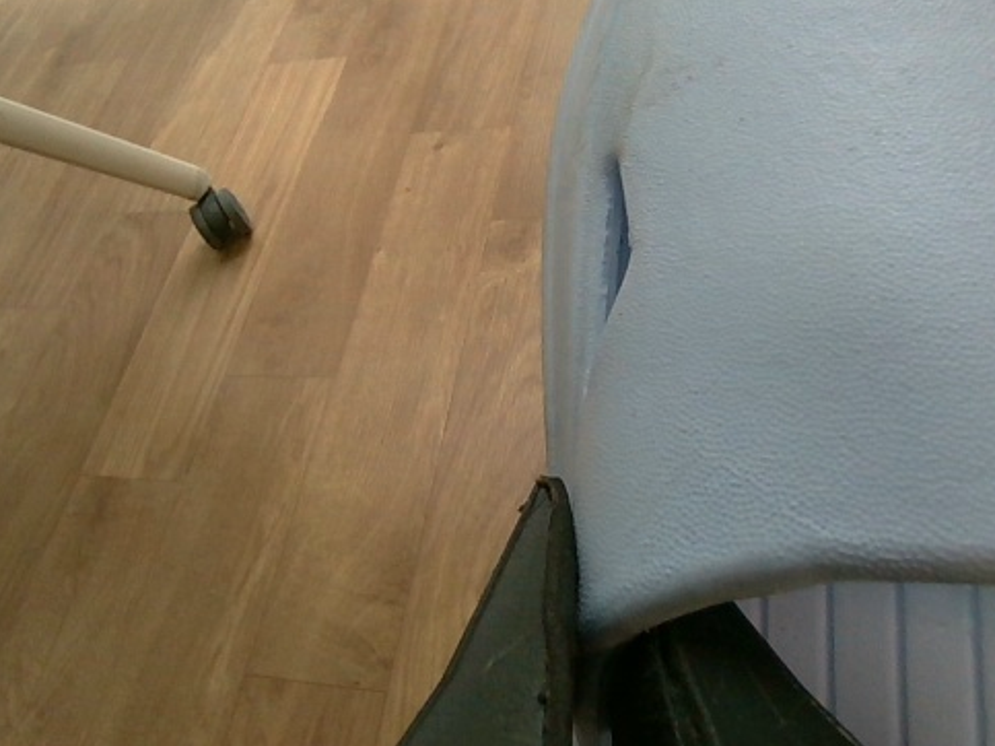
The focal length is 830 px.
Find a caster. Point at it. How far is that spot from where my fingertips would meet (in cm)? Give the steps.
Where the fingertips would meet: pixel (578, 505), depth ≈ 10.2 cm
Caster: pixel (221, 219), depth ≈ 80.2 cm
Forward = object depth − fingertip depth = 80.2 − 10.2 = 70.0 cm
Right of the fingertips ≈ -28.7 cm
Down from the fingertips ≈ -13.1 cm
Straight-line distance = √(forward² + right² + down²) = √(70.0² + (-28.7)² + (-13.1)²) = 76.8 cm
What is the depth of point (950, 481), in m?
0.060
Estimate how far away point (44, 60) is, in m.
1.133
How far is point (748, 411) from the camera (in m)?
0.068
